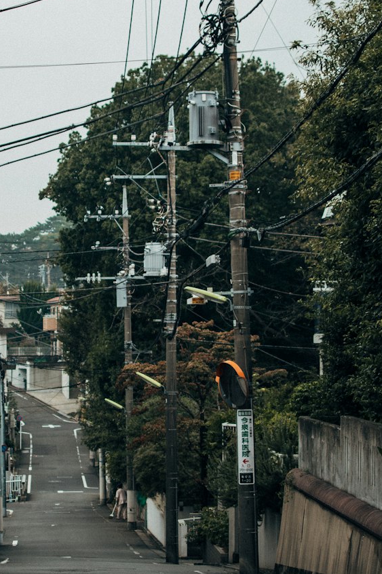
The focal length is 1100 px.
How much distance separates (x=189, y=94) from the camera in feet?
69.7

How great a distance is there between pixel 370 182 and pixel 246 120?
33.4 m

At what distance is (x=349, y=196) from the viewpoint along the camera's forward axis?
60.9 feet

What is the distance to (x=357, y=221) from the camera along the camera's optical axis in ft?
59.1

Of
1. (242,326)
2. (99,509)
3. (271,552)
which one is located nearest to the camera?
(242,326)

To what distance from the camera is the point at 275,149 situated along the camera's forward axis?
1816cm

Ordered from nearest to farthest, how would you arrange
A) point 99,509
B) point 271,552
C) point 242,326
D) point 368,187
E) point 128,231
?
point 368,187 → point 242,326 → point 271,552 → point 128,231 → point 99,509

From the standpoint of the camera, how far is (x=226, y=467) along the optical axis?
97.5ft

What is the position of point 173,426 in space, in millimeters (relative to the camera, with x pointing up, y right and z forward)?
(-4214, -540, 33335)

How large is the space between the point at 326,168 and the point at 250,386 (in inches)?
173

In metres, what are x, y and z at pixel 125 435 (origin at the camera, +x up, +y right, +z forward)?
(-6.71, -2.97, 50.04)

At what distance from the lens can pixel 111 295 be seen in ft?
177

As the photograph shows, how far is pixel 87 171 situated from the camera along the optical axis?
52.1 meters

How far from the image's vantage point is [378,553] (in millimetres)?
17238

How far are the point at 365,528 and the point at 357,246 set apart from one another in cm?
452

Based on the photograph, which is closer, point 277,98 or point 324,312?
point 324,312

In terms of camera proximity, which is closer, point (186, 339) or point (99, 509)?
point (186, 339)

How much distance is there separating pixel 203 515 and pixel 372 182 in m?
20.2

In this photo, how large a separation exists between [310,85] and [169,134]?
9.84 metres

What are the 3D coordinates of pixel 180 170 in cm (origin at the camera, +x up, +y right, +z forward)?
(526, -46, 4938)

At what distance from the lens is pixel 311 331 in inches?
2070

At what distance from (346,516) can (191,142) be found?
7.63m

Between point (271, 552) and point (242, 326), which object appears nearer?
point (242, 326)
